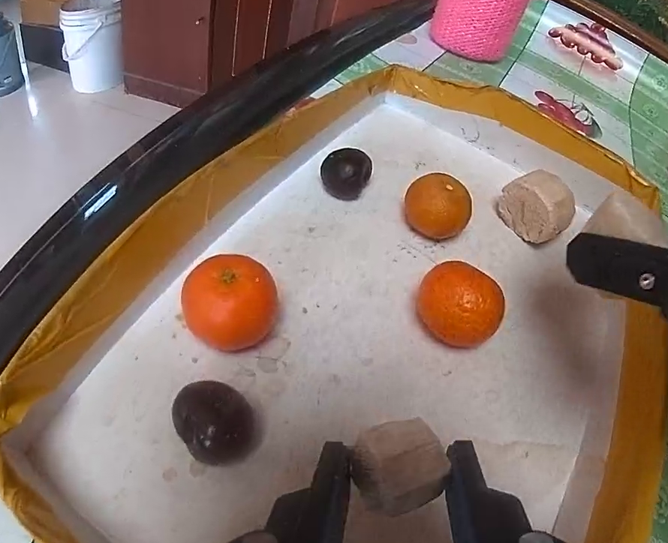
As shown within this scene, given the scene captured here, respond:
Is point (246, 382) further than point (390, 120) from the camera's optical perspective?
No

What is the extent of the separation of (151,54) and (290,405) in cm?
159.3

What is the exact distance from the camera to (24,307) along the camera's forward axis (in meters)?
0.160

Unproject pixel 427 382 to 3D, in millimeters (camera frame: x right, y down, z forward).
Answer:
(36, 42, 171)

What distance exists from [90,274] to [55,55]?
210.9 centimetres

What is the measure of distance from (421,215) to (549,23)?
42.0 cm

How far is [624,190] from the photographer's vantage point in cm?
23.2

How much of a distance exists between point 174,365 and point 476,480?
0.115m

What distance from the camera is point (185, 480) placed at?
13.5 centimetres

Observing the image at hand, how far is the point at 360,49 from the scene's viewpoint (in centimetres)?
33.0

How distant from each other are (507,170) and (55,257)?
0.253 meters

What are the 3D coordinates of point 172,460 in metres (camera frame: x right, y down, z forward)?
(-0.056, 0.061, 0.138)

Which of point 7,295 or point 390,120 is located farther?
point 390,120

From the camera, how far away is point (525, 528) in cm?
7.1

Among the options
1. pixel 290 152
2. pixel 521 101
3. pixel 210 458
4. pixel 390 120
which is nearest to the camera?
pixel 210 458

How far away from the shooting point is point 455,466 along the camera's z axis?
0.321 ft

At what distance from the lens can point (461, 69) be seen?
0.360 metres

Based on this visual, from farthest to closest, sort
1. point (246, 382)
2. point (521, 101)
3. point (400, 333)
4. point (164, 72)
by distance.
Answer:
1. point (164, 72)
2. point (521, 101)
3. point (400, 333)
4. point (246, 382)

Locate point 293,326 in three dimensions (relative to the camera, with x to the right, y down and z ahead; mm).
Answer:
(-16, 21, 178)

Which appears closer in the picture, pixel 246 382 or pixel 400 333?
pixel 246 382

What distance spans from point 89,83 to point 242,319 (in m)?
1.817

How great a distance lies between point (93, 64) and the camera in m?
1.451

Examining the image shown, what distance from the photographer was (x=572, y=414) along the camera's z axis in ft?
0.553
